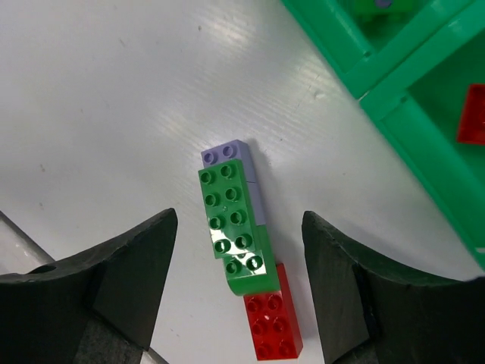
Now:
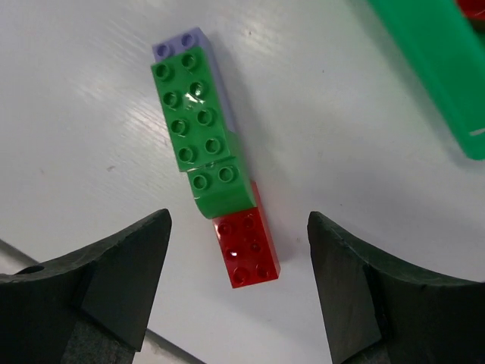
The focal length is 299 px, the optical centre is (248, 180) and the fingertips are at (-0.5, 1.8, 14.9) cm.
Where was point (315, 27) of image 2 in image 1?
[335, 138]
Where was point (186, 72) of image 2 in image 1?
[223, 179]
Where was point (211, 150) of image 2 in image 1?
[241, 245]
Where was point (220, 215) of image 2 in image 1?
[249, 294]
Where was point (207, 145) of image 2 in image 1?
[237, 241]
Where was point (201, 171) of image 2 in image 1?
[233, 259]
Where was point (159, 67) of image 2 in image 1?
[204, 174]
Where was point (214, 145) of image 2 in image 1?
[243, 241]
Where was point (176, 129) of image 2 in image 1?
[213, 225]
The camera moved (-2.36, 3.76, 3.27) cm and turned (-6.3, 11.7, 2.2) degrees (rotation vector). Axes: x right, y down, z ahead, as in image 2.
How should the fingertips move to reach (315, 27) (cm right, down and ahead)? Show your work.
In image 1: (335, 138)
Lens distortion: small
Without the rotation = (335, 138) rotated by (6.3, -11.7, -2.2) degrees = (271, 104)
Parallax in y = 104 - 27 = 77 px
Pixels from centre = 104 - 180 = -76 px
Depth = (focal length * move down - pixels from centre * move ahead) / parallax = (299 * 3.76 - (-76) * 3.27) / 77 = (1124.24 - (-248.52)) / 77 = 1372.76 / 77 = 17.8 cm
Right of the camera = (x - centre x) * depth / focal length = (315 - 248) * 17.8 / 299 = 4.0 cm
Down from the camera = (y - centre y) * depth / focal length = (27 - 180) * 17.8 / 299 = -9.1 cm
Offset = (right, down, depth) - fingertips = (4.0, -9.1, 17.8) - (-0.5, 1.8, 14.9) = (4.5, -10.9, 2.9) cm
Between the fingers? no
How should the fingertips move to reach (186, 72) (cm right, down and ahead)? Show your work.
In image 1: (223, 179)
Lens distortion: small
Without the rotation = (223, 179) rotated by (6.3, -11.7, -2.2) degrees = (158, 147)
Parallax in y = 147 - 72 = 75 px
Pixels from centre = 147 - 180 = -33 px
Depth = (focal length * move down - pixels from centre * move ahead) / parallax = (299 * 3.76 - (-33) * 3.27) / 75 = (1124.24 - (-107.91)) / 75 = 1232.15 / 75 = 16.4 cm
Right of the camera = (x - centre x) * depth / focal length = (186 - 248) * 16.4 / 299 = -3.4 cm
Down from the camera = (y - centre y) * depth / focal length = (72 - 180) * 16.4 / 299 = -5.9 cm
Offset = (right, down, depth) - fingertips = (-3.4, -5.9, 16.4) - (-0.5, 1.8, 14.9) = (-2.9, -7.7, 1.5) cm
Between the fingers? no
